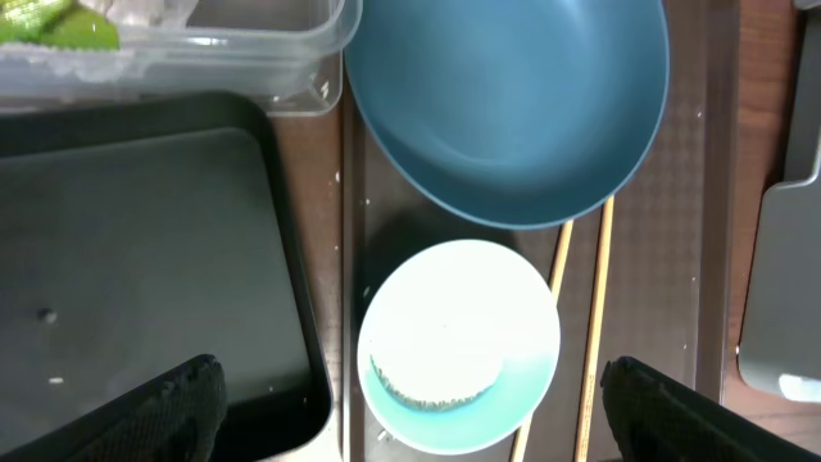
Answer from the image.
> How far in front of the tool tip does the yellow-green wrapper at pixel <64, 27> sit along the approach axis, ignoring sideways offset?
2.7 in
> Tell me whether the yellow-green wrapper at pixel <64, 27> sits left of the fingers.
yep
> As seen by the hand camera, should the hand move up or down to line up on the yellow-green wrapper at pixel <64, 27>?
up
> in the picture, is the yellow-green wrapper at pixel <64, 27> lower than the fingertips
nope
